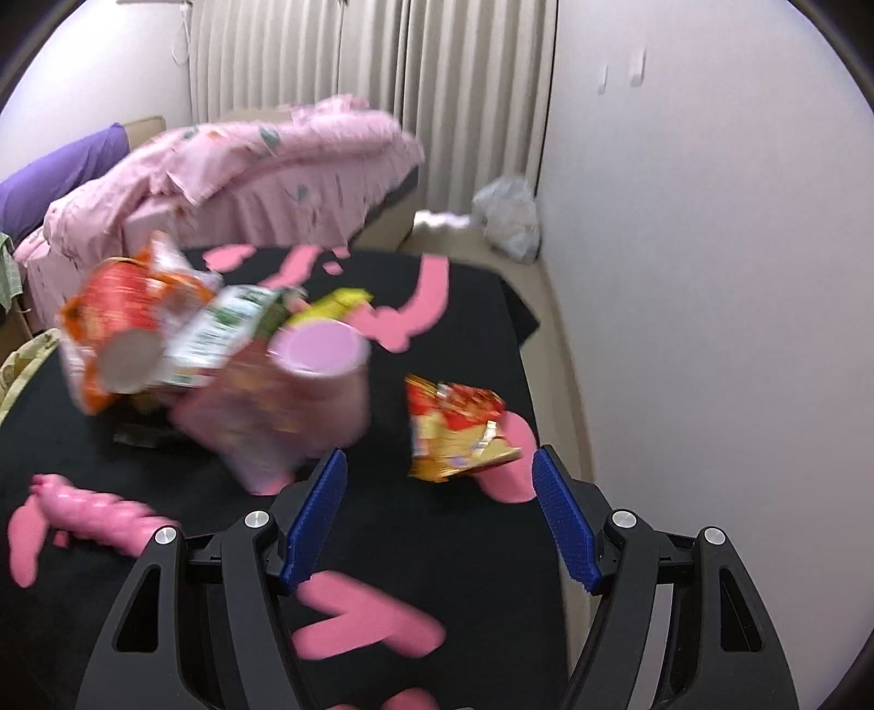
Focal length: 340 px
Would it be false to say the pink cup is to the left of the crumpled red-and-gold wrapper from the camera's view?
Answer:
no
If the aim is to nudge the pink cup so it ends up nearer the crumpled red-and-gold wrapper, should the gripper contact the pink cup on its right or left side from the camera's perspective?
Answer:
left
